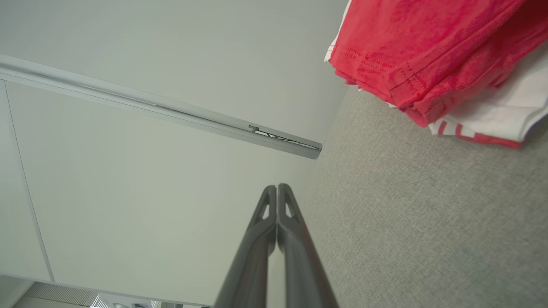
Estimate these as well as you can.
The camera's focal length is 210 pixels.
From the camera's viewpoint, the farther of the spot at [377, 247] and the spot at [60, 44] is the spot at [60, 44].
From the camera's viewpoint, the farther of the spot at [164, 56] and the spot at [175, 196] is the spot at [175, 196].
From the camera's viewpoint, the farther of the spot at [268, 164] and the spot at [133, 256] is the spot at [133, 256].
The scene depth at the spot at [178, 163] is 29 inches.
Measured point to point, the spot at [377, 247] and the spot at [60, 44] are 35 inches apart.
The actual distance between the spot at [178, 163] and the spot at [175, 196] is close to 5 inches.
